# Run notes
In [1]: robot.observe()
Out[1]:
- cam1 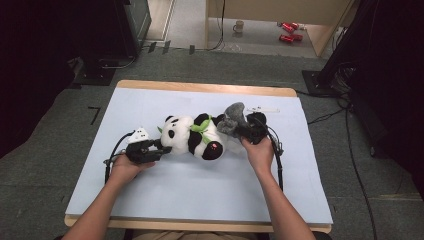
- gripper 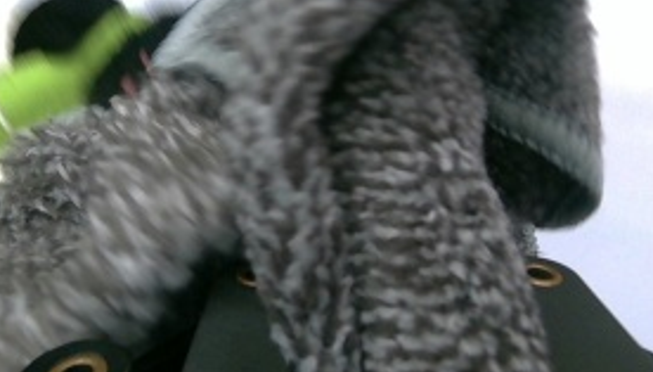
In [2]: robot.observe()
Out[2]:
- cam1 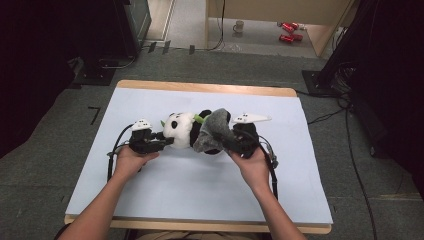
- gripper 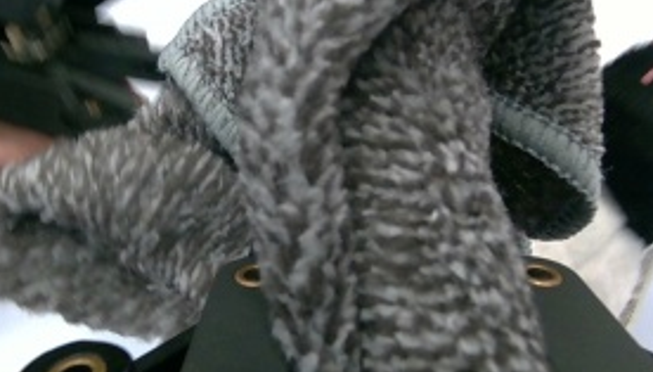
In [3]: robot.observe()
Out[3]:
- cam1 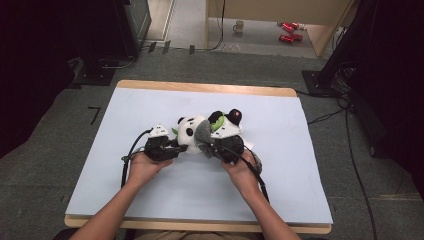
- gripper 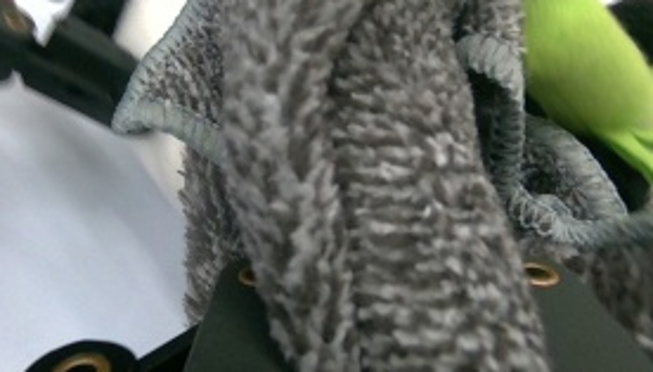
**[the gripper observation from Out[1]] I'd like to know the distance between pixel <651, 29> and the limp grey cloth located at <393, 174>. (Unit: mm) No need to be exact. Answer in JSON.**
{"value_mm": 198}

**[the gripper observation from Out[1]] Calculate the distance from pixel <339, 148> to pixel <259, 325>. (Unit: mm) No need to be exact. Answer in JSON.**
{"value_mm": 28}

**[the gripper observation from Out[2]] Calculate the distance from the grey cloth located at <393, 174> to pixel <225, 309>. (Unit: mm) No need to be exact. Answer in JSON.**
{"value_mm": 33}

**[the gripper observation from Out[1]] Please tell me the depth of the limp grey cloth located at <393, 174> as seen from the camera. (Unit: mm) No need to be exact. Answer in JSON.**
{"value_mm": 64}

